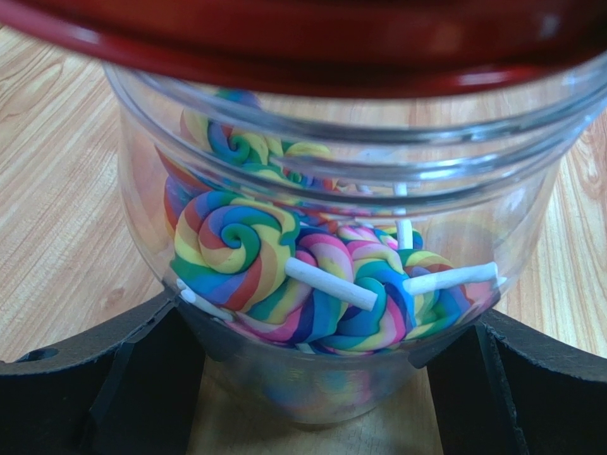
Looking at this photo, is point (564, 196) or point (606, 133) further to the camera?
point (606, 133)

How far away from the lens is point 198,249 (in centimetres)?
7.8

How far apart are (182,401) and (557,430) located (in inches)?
3.50

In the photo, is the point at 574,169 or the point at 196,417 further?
the point at 574,169

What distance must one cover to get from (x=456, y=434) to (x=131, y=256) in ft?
0.428

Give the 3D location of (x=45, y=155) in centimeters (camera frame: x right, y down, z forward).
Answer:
(-11.9, -3.3, 19.3)

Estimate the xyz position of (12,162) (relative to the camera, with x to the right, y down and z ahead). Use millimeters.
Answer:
(-132, -29, 190)

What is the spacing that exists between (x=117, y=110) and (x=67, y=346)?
0.529 ft

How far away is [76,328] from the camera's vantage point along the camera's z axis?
147 millimetres

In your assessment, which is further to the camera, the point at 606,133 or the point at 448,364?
the point at 606,133

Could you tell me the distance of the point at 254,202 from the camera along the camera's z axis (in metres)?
0.075

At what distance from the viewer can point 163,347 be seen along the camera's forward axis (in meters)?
0.098

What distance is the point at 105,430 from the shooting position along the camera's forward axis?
7.3 cm

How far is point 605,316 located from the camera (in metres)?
0.153

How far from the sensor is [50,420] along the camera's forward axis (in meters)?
0.058

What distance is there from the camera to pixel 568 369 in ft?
0.213

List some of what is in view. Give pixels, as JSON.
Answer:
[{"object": "clear round plastic jar", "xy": [147, 170]}]

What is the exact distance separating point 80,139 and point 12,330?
9.4 cm
